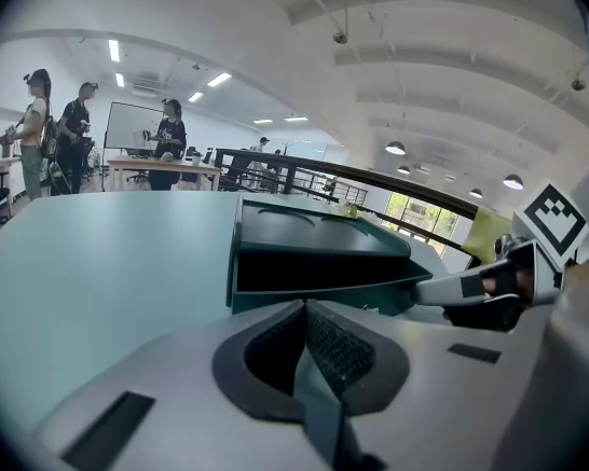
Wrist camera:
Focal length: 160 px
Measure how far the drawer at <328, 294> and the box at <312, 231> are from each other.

3.7 inches

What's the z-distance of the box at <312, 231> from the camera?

7.8 inches

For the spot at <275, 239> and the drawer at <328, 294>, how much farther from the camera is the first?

1.2 inches

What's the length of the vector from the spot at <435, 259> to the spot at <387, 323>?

22.3 inches

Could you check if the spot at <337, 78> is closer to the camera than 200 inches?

yes

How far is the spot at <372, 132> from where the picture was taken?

182.1 inches

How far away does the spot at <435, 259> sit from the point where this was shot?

17.4 inches

